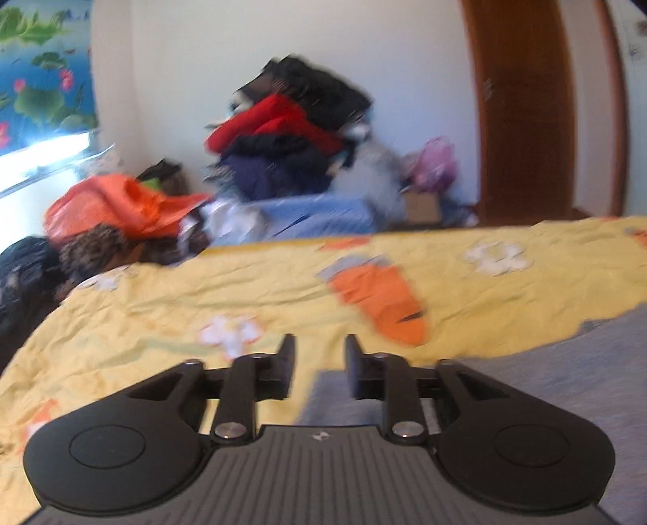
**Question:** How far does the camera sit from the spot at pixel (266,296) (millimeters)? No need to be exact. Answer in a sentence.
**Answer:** Looking through the camera, the spot at pixel (266,296) is about 350 millimetres away.

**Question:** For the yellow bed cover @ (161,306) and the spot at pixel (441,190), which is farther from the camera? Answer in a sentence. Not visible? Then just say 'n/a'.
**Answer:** Comparing how far the yellow bed cover @ (161,306) and the spot at pixel (441,190) are from the camera, the farther is the spot at pixel (441,190).

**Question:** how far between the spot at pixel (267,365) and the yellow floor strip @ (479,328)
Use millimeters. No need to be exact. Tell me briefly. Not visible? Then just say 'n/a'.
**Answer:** n/a

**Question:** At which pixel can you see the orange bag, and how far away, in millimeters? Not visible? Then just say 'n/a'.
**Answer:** (113,205), 584 millimetres

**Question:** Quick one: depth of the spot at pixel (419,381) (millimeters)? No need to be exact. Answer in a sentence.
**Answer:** The spot at pixel (419,381) has a depth from the camera of 88 millimetres.

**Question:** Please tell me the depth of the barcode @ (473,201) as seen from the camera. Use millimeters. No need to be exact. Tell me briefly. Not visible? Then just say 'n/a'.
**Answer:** n/a

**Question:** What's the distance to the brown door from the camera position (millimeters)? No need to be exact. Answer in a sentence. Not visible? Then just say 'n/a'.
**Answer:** Judging by eye, the brown door is 1568 millimetres from the camera.

